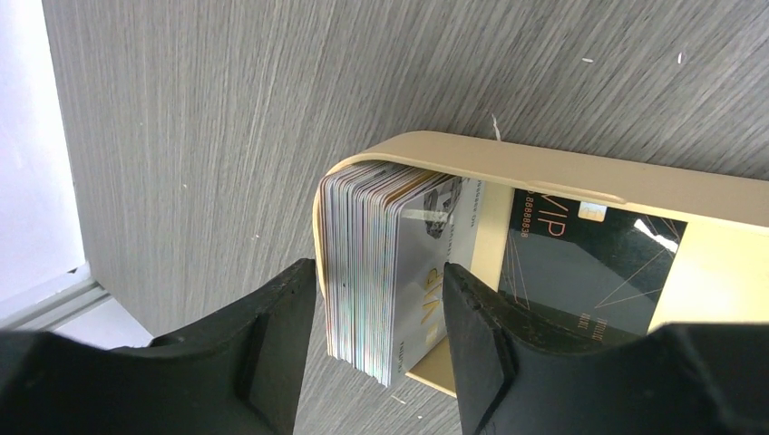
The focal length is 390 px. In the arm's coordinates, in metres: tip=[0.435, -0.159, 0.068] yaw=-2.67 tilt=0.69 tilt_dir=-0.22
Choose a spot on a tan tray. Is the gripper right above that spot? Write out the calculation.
Tan tray: pixel (719, 272)
Spot straight below the gripper: (377, 266)
Offset right in the image ≈ 0.106 m
Offset up in the image ≈ 0.009 m
Image right, in the arm's axes = (cos(yaw), sin(yaw)) = (cos(-2.67), sin(-2.67)) = (-0.891, -0.454)
Image up, in the arm's axes = (-sin(yaw), cos(yaw)) = (0.454, -0.891)
Move = offset right * image right + offset up * image up = 0.106 * (-0.891, -0.454) + 0.009 * (0.454, -0.891) = (-0.090, -0.056) m
Goal = tip + move = (0.435, -0.159) + (-0.090, -0.056) = (0.345, -0.215) m
Length of the move = sqrt((-0.090)^2 + (-0.056)^2) = 0.106 m
Lined up (within 0.02 m)? 0.106 >= 0.02, so no
